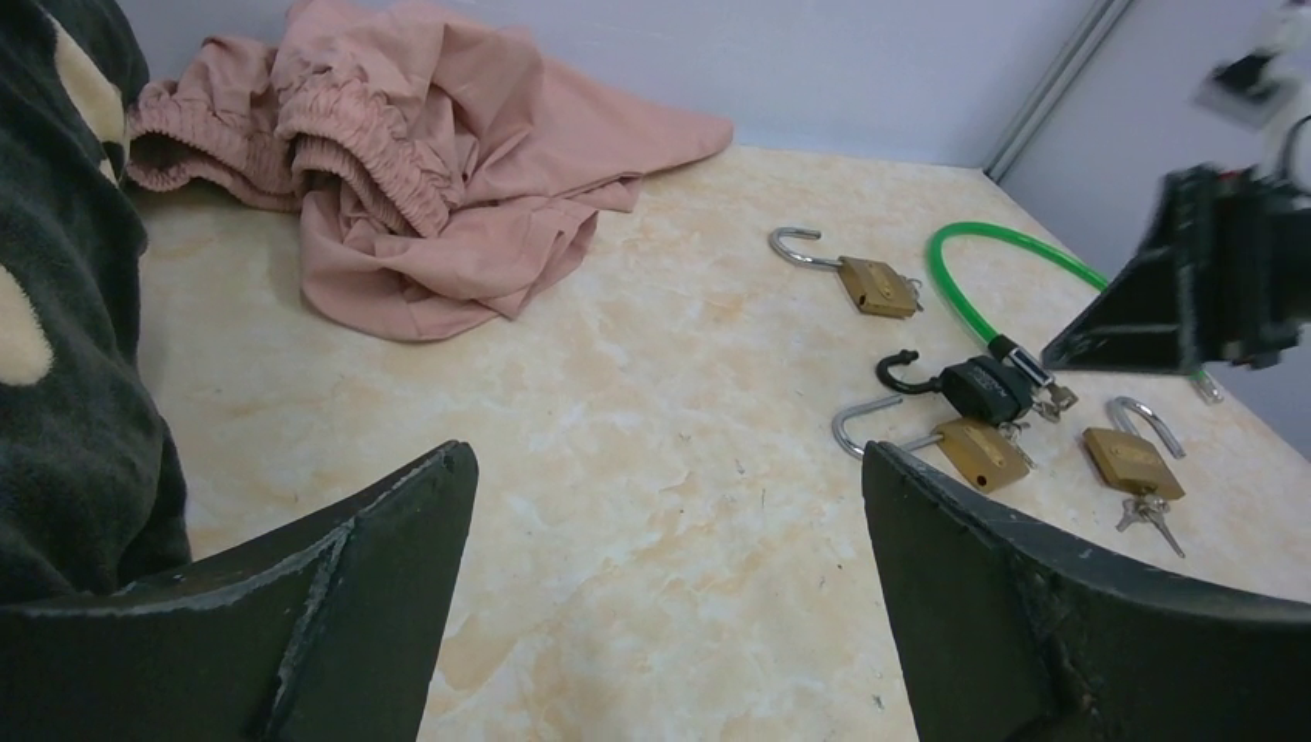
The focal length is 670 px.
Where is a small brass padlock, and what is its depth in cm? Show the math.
Position in the image: (976, 447)
Endpoints: (949, 422), (1010, 483)
Size in pixels = √((1010 − 949)² + (483 − 422)²) = 86 px
Physical size ≈ 5.7 cm
Depth = focal length × physical size ÷ size in pixels = 670 × 5.7 ÷ 86 = 44.4 cm
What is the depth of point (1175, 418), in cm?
60.9
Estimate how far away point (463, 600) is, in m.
0.302
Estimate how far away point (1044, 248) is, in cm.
76.5
